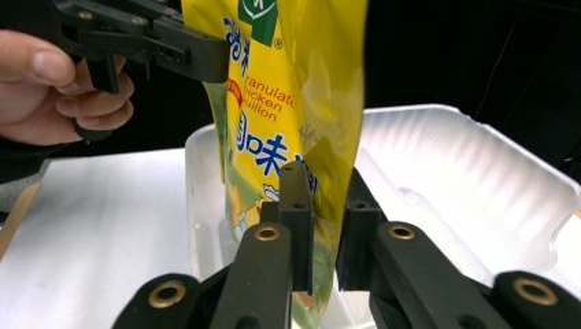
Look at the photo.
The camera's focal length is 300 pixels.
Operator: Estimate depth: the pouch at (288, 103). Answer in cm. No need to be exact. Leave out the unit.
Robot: 11
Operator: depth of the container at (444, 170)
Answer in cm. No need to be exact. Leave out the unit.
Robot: 28
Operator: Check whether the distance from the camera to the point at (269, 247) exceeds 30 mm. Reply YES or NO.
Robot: YES.
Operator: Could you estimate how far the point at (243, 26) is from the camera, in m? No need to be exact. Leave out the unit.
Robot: 0.13
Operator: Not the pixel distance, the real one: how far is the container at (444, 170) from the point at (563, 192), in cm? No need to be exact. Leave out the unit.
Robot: 9
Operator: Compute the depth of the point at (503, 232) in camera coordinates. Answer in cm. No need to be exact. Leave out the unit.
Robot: 23
